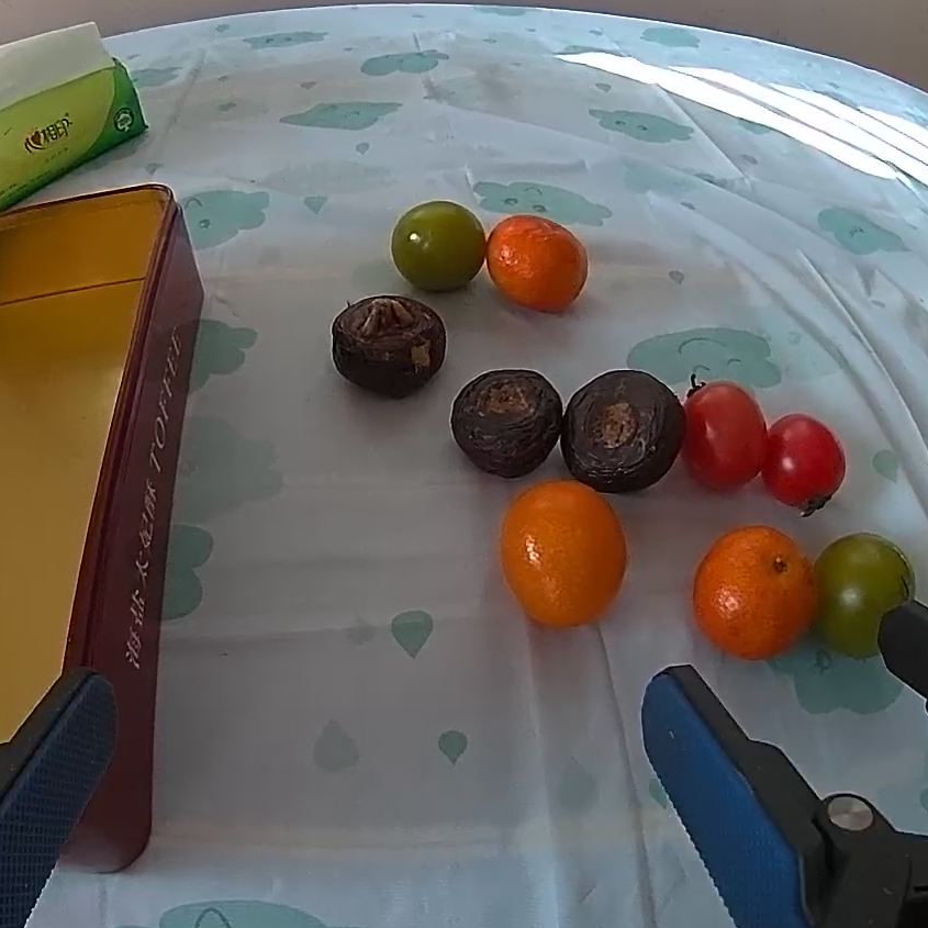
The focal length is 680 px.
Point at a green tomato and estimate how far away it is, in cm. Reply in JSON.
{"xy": [437, 239], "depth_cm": 24.4}
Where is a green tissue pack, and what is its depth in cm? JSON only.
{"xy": [41, 105], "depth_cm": 30.9}
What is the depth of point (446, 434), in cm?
22.4
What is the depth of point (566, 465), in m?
0.214
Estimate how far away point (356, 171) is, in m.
0.324
